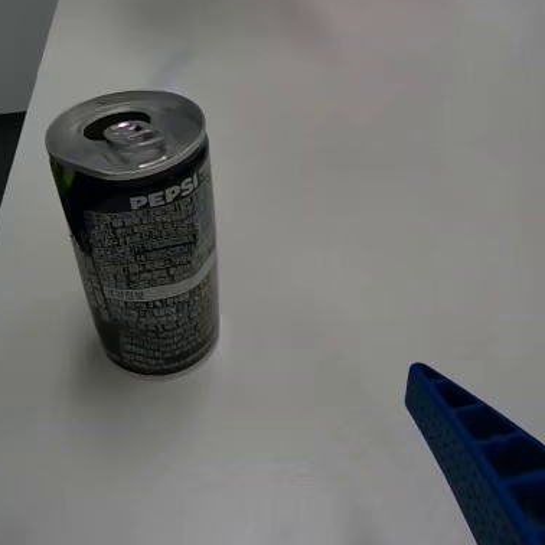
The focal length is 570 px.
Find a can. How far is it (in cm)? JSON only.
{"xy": [137, 232], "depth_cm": 17.7}
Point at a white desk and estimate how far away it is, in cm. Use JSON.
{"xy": [343, 49], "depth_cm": 45.1}
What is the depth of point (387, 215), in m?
0.292
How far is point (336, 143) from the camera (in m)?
0.346
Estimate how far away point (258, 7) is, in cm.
52.6
